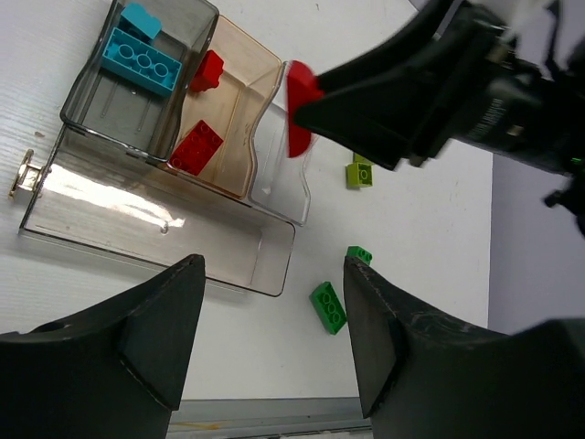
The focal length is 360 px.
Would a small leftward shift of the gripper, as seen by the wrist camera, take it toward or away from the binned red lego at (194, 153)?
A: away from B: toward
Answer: B: toward
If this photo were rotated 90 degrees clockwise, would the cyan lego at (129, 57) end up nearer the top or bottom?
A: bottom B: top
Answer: B: top
